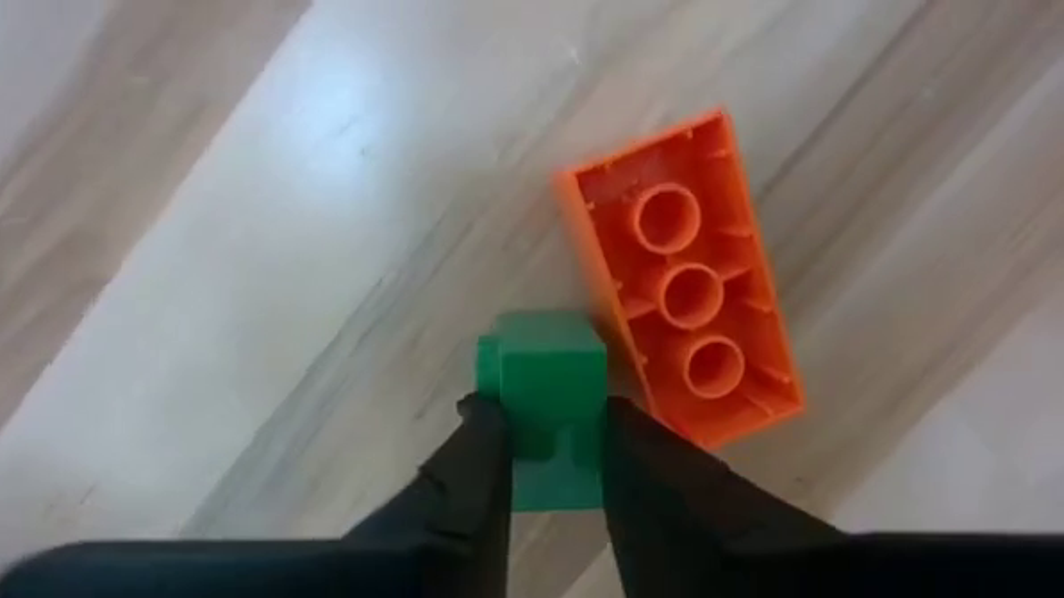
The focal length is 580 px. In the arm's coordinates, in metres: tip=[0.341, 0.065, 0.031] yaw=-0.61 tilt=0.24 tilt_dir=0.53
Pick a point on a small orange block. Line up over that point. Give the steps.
Small orange block: pixel (657, 202)
Spot straight below the gripper: (551, 428)
Error right in the image ≈ 0.021 m
Error up in the image ≈ 0.043 m
Image right, in the arm's axes = (cos(yaw), sin(yaw)) = (cos(-0.61), sin(-0.61)) = (0.820, -0.573)
Image up, in the arm's axes = (-sin(yaw), cos(yaw)) = (0.573, 0.820)
Move = error right × image right + error up × image up = 0.021 × (0.820, -0.573) + 0.043 × (0.573, 0.820) = (0.042, 0.023) m
New position = tip + move = (0.341, 0.065) + (0.042, 0.023) = (0.383, 0.088) m
Length of the move = √(0.042² + 0.023²) = 0.048 m
Already lined up (within 0.02 m)? 0.048 ≥ 0.02, so no
